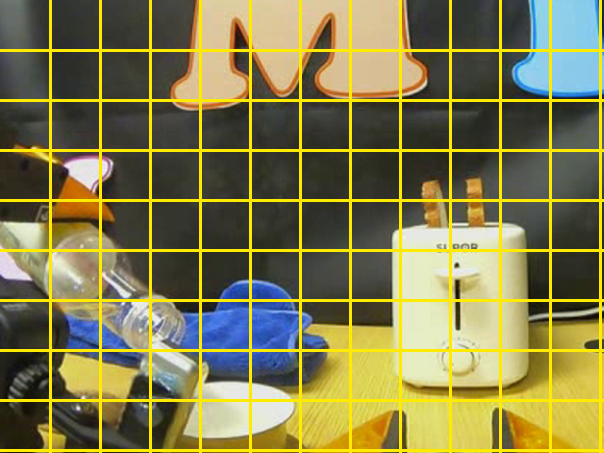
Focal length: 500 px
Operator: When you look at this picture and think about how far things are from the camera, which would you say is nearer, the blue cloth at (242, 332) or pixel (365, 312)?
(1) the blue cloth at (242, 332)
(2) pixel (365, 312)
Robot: 1
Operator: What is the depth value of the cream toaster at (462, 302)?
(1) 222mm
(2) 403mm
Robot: 2
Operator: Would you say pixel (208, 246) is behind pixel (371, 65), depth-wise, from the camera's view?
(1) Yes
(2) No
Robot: 1
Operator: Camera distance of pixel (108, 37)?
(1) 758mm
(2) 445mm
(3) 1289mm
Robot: 1
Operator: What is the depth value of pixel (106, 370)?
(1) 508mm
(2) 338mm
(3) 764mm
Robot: 1
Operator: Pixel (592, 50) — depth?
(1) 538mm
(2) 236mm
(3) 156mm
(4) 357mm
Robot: 1
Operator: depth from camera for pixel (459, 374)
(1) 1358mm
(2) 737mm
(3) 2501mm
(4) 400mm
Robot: 4
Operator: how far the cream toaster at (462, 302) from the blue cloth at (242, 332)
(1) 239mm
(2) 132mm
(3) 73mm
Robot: 1
